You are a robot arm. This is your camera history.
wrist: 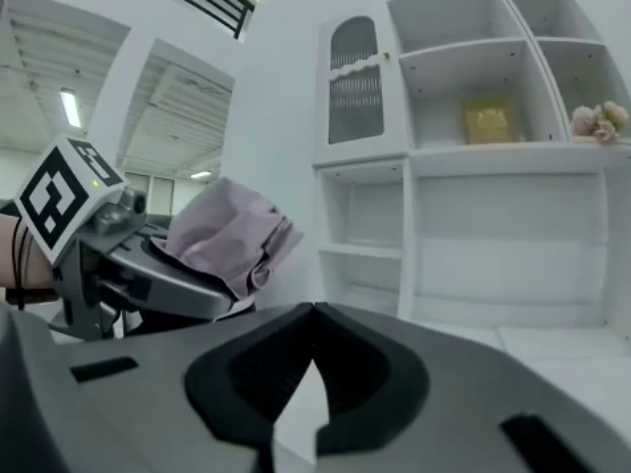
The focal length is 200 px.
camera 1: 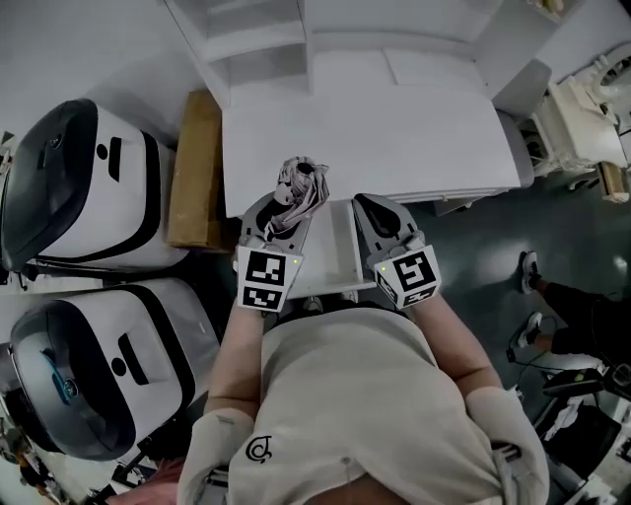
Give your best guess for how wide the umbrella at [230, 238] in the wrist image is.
roughly 8.3 centimetres
